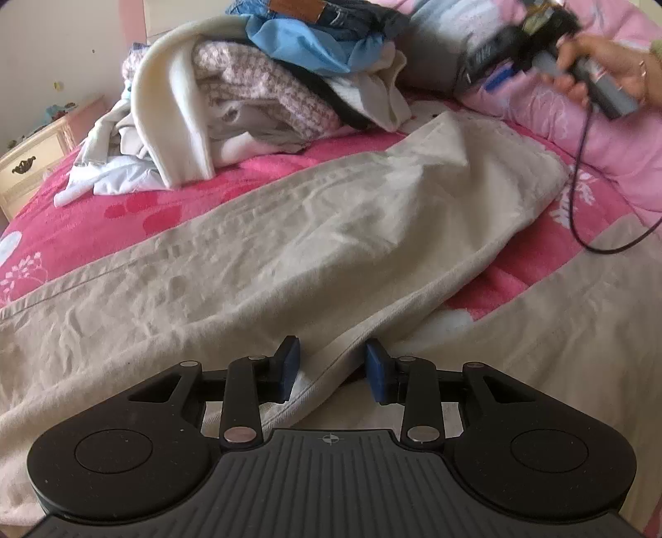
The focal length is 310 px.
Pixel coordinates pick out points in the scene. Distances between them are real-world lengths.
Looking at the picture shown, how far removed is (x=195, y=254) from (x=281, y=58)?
0.717ft

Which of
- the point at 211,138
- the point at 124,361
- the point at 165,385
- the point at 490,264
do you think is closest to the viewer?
the point at 165,385

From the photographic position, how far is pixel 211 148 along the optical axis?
316 mm

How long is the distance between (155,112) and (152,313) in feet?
0.770

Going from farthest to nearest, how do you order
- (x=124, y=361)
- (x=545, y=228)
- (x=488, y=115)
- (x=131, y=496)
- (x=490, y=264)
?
1. (x=488, y=115)
2. (x=545, y=228)
3. (x=490, y=264)
4. (x=124, y=361)
5. (x=131, y=496)

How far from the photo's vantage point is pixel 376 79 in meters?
0.363

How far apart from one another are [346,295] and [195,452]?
0.128 m

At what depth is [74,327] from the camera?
0.570 feet

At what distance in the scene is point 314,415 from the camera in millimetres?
135

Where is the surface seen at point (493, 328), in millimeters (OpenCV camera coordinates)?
(97, 35, 168)

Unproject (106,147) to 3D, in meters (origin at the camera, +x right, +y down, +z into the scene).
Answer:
(-0.329, -0.179, 0.337)

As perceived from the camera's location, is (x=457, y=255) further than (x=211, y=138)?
No

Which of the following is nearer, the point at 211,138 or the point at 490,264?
the point at 490,264

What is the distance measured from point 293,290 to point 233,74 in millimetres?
245

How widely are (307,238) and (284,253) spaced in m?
0.019

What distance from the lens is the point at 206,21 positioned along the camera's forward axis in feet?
0.800

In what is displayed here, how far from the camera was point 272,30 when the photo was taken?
270 millimetres

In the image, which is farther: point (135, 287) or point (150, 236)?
point (150, 236)

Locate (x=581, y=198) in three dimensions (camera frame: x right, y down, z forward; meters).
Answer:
(0.285, -0.083, 0.265)

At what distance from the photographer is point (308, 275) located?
173 millimetres

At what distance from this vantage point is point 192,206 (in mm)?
288

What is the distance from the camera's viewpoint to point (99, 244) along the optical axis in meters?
0.252

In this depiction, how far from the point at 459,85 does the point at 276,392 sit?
57.6cm
